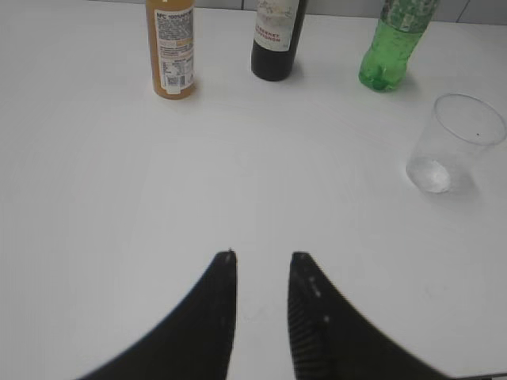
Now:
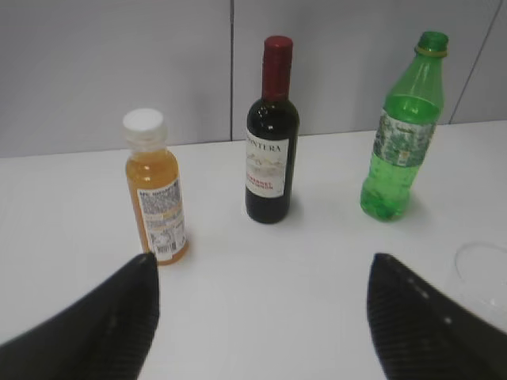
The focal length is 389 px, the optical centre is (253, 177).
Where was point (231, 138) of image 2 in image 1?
[242, 8]
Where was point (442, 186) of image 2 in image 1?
[438, 71]
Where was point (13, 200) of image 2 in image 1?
[30, 33]
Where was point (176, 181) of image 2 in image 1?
[191, 10]
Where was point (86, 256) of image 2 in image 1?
[101, 85]
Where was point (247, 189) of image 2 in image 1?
[255, 43]
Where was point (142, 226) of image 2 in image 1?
[156, 52]
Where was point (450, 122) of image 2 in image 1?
[457, 21]
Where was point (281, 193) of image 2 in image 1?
[287, 49]
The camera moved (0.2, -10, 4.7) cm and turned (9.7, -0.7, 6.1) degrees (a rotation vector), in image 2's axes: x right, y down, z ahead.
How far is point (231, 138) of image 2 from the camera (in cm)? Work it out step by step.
Same point in image 1: (242, 8)
Lens distortion: small
With the camera's turn undone = (242, 8) rotated by (-9.7, 0.7, -6.1) degrees = (234, 83)
Parallax in y = 83 - 138 = -55 px
Pixels from centre = 83 - 177 = -94 px
Depth = (focal length × move down - pixels from centre × move ahead) / parallax = (389 × (-10) - (-94) × 4.7) / (-55) = (-3890 - (-441.8)) / (-55) = -3448.2 / (-55) = 62.7 cm
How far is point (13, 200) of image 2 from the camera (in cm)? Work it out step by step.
Same point in image 1: (30, 33)
Lens distortion: small
With the camera's turn undone = (30, 33) rotated by (-9.7, 0.7, -6.1) degrees = (35, 127)
Parallax in y = 127 - 200 = -73 px
Pixels from centre = 127 - 177 = -50 px
Depth = (focal length × move down - pixels from centre × move ahead) / parallax = (389 × (-10) - (-50) × 4.7) / (-73) = (-3890 - (-235)) / (-73) = -3655 / (-73) = 50.1 cm
